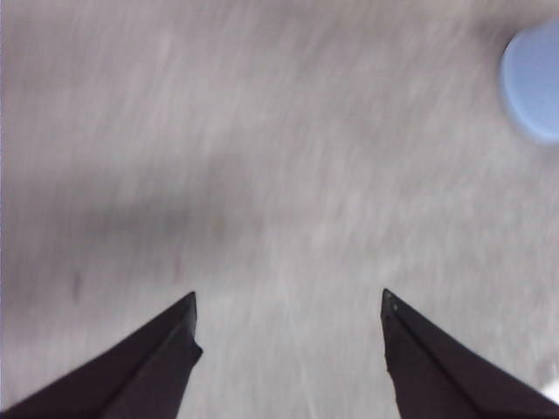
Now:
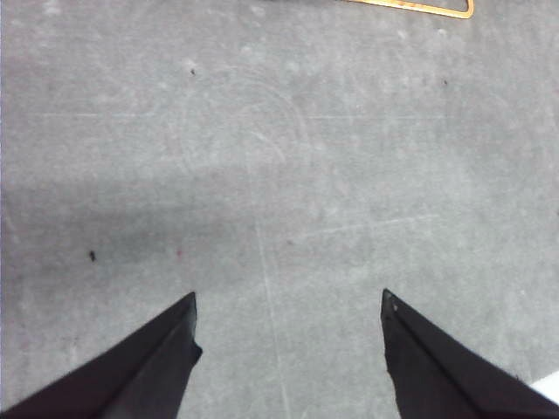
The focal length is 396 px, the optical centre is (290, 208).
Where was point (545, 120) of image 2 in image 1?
out of view
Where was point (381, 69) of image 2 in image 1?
[405, 22]
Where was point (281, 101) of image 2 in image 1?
[289, 72]
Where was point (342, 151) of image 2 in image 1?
[363, 126]
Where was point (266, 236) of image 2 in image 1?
[280, 233]
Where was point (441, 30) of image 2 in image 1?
out of view
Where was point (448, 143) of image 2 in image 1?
[485, 106]
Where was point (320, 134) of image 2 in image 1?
[337, 108]
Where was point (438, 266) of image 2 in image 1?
[474, 250]
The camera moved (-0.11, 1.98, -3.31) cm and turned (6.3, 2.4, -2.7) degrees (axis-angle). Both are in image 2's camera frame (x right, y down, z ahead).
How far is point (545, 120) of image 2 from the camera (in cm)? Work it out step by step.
Match in image 1: out of view, so can't triangulate
Depth ≈ 39.7 cm
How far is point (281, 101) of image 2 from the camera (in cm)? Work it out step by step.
Match in image 1: (289, 72)
Lens distortion: small
With the camera's turn undone = (289, 72) rotated by (-6.3, -2.4, 2.7) degrees = (278, 119)
Shift in y = 119 - 101 = 18 px
Pixels from centre = 119 - 208 = -89 px
Depth = (focal length * move down - pixels from centre * move ahead) / shift = (396 * 1.98 - (-89) * (-3.31)) / 18 = (784.08 - 294.59) / 18 = 489.49 / 18 = 27.2 cm
